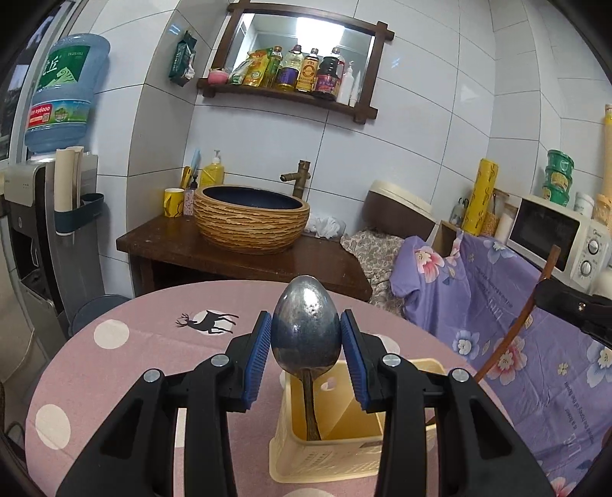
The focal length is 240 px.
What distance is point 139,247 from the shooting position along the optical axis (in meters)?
0.554

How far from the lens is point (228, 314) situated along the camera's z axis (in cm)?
41.1

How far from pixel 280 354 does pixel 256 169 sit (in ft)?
3.111

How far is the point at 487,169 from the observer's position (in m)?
0.749

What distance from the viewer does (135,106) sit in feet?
1.466

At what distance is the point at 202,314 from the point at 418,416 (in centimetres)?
41.3

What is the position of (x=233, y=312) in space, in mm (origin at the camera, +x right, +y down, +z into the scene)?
(-138, 105, 420)

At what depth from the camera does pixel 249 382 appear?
0.073 metres

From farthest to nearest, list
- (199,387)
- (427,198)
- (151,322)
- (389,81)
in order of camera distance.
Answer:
(427,198)
(389,81)
(151,322)
(199,387)

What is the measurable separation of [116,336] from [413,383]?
40.8 cm

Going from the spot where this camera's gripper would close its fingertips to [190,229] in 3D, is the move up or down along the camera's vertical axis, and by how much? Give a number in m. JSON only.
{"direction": "up", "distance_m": 0.131}

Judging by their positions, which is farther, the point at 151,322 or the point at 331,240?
the point at 331,240

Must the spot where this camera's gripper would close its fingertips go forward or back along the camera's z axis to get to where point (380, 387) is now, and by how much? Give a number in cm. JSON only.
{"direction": "back", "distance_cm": 6.2}

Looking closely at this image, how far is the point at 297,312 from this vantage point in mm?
114

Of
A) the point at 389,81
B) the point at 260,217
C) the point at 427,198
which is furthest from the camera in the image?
the point at 427,198

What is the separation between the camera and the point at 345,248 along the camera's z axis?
2.924 ft

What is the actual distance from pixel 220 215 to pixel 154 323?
33.5 centimetres

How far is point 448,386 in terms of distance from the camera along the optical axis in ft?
0.203

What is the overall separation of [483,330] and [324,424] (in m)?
0.763

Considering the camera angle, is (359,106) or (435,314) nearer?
(435,314)

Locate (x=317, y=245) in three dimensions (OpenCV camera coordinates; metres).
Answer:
(0.040, -0.043, 0.866)

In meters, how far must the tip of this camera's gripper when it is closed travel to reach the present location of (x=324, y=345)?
0.025

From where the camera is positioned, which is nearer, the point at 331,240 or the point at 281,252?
the point at 281,252

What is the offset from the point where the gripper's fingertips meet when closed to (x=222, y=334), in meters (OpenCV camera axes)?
(-0.140, 0.095, 0.230)

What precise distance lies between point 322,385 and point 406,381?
5.10 inches

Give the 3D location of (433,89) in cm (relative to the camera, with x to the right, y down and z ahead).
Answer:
(61.3, -80.6, 79.0)

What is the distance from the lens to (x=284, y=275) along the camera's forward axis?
0.605 meters
